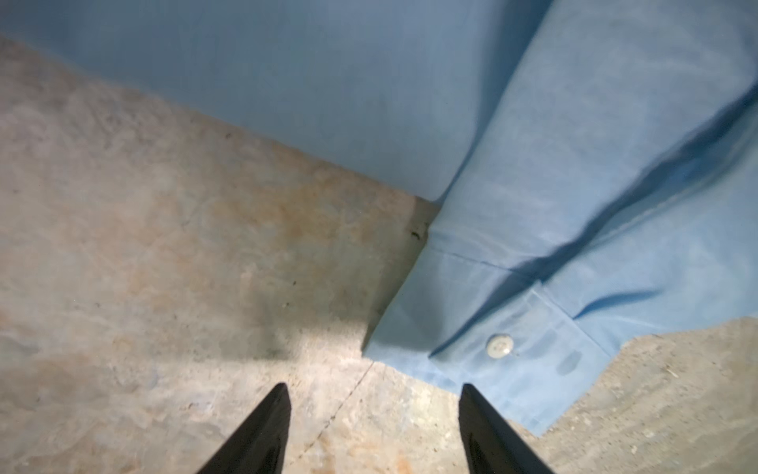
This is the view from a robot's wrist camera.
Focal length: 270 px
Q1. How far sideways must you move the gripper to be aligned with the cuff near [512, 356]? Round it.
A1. About 6 cm right.

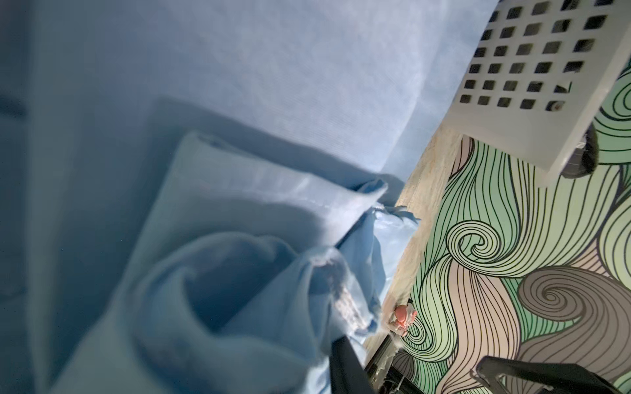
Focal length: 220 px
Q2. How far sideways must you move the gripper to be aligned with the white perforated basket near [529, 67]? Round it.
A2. About 14 cm right.

